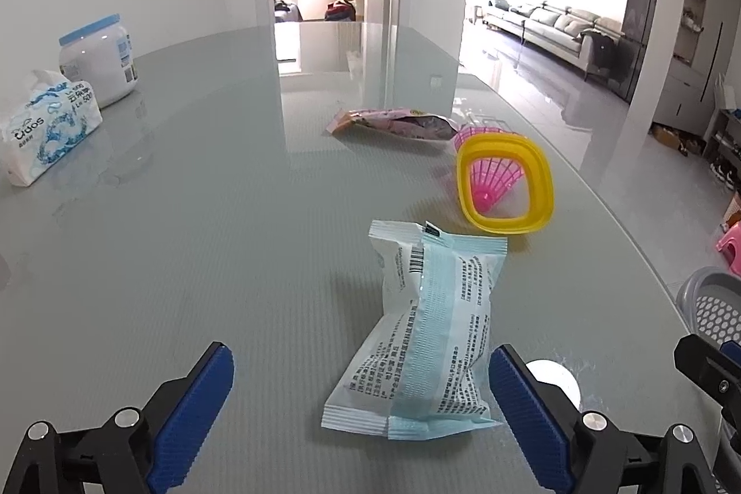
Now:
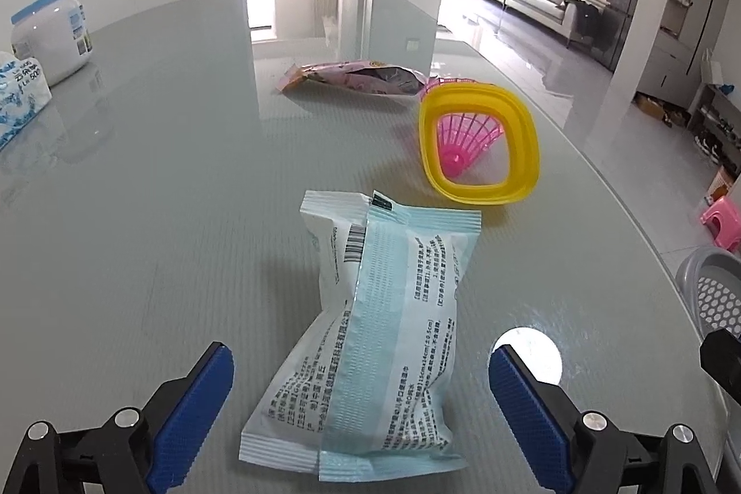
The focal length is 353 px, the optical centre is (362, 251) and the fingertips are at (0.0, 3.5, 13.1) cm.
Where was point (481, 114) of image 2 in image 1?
[506, 158]
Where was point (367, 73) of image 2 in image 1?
[408, 120]
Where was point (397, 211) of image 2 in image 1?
[443, 237]
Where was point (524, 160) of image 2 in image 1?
[541, 197]
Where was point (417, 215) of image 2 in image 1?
[459, 241]
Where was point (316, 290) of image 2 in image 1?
[376, 297]
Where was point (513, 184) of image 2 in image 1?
[532, 217]
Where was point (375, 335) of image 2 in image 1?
[434, 323]
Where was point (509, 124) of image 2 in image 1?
[529, 167]
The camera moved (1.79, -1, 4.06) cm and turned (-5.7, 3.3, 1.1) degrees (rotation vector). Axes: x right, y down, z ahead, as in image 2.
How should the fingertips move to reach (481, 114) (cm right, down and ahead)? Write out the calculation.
Same point in image 1: (506, 158)
Lens distortion: too large to triangulate
Depth by eye ≈ 20.0 cm
Right of the camera ≈ 7.5 cm
Down from the camera ≈ -8.6 cm
From the fingertips = (right, down, depth) - fingertips = (7.5, -8.6, 20.0) - (0.0, 3.5, 13.1) = (7.5, -12.1, 6.9) cm
If I closed now, would that point be between the fingertips? no
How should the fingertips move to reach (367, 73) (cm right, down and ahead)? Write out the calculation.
Same point in image 1: (408, 120)
Lens distortion: too large to triangulate
Depth by eye ≈ 24.9 cm
Right of the camera ≈ 0.4 cm
Down from the camera ≈ -13.9 cm
From the fingertips = (right, down, depth) - fingertips = (0.4, -13.9, 24.9) - (0.0, 3.5, 13.1) = (0.4, -17.4, 11.8) cm
If I closed now, would that point be between the fingertips? no
